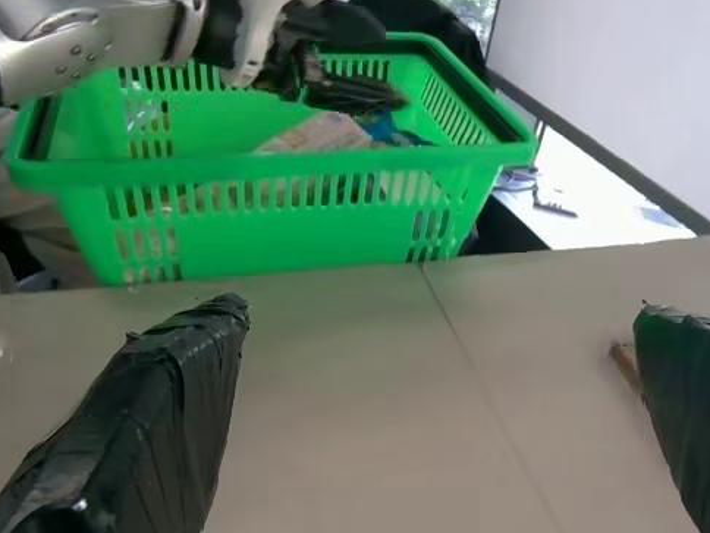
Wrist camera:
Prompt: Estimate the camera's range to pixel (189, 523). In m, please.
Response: 0.076 m

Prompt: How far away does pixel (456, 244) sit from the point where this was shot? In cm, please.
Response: 53.4 cm

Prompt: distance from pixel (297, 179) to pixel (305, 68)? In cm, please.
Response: 9.7 cm

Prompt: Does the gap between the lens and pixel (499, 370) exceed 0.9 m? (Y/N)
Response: N

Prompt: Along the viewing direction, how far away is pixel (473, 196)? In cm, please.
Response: 51.1 cm

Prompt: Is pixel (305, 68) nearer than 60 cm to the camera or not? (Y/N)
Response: Y

